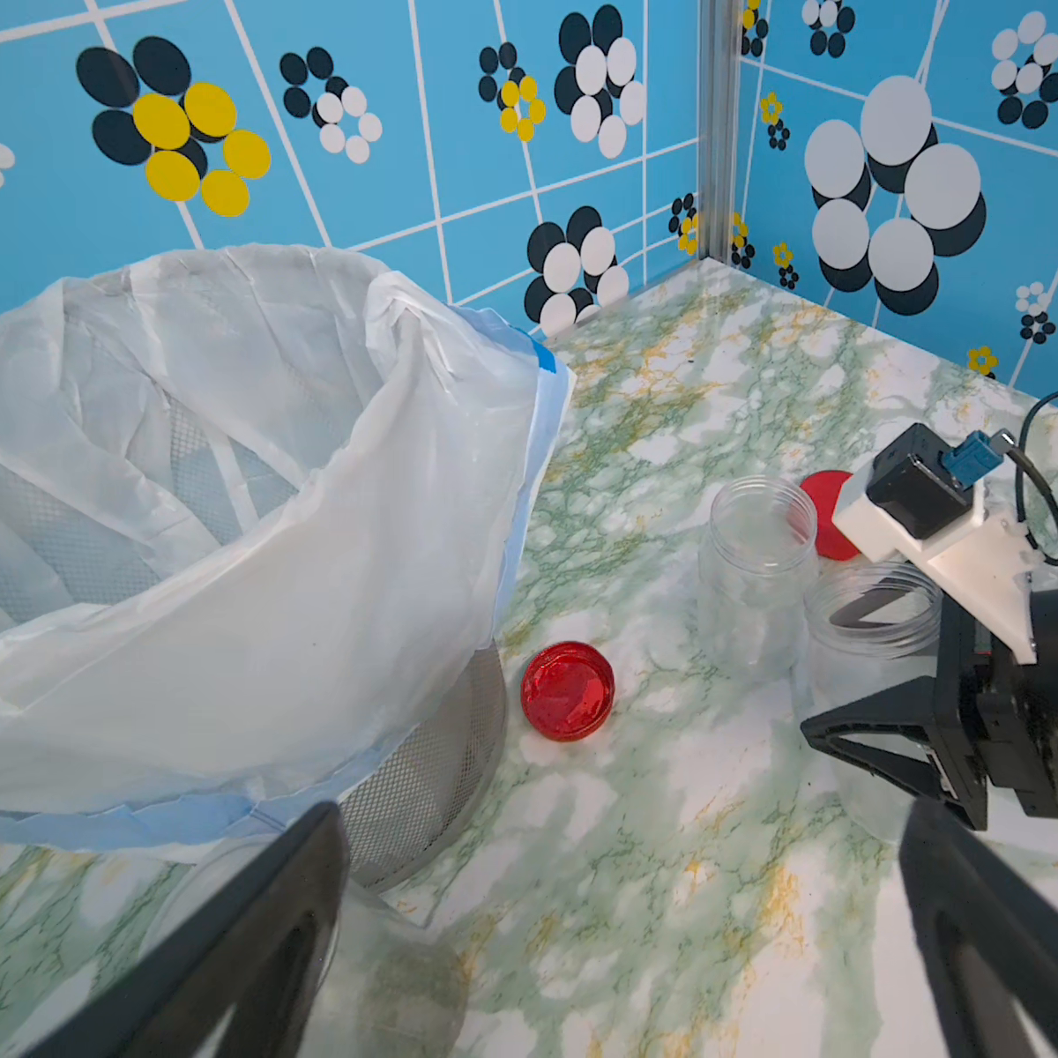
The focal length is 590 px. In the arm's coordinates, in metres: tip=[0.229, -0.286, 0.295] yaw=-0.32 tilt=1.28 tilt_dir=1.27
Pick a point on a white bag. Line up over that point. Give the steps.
White bag: pixel (127, 563)
Spot straight below the gripper: (648, 1051)
Error right in the image ≈ -0.276 m
Error up in the image ≈ 0.178 m
Image right, in the arm's axes = (cos(yaw), sin(yaw)) = (cos(-0.32), sin(-0.32)) = (0.949, -0.315)
Image up, in the arm's axes = (-sin(yaw), cos(yaw)) = (0.315, 0.949)
Move = error right × image right + error up × image up = -0.276 × (0.949, -0.315) + 0.178 × (0.315, 0.949) = (-0.206, 0.256) m
New position = tip + move = (0.229, -0.286) + (-0.206, 0.256) = (0.023, -0.030) m
Distance to move = √((-0.206)² + 0.256²) = 0.329 m
Lined up already (within 0.02 m)? 0.329 ≥ 0.02, so no
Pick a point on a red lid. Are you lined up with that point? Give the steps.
Red lid: pixel (568, 677)
Spot straight below the gripper: (648, 1051)
Error right in the image ≈ -0.048 m
Error up in the image ≈ 0.189 m
Image right, in the arm's axes = (cos(yaw), sin(yaw)) = (cos(-0.32), sin(-0.32)) = (0.949, -0.315)
Image up, in the arm's axes = (-sin(yaw), cos(yaw)) = (0.315, 0.949)
Move = error right × image right + error up × image up = -0.048 × (0.949, -0.315) + 0.189 × (0.315, 0.949) = (0.014, 0.194) m
New position = tip + move = (0.229, -0.286) + (0.014, 0.194) = (0.243, -0.092) m
Distance to move = √(0.014² + 0.194²) = 0.195 m
Lined up (within 0.02 m)? 0.195 ≥ 0.02, so no
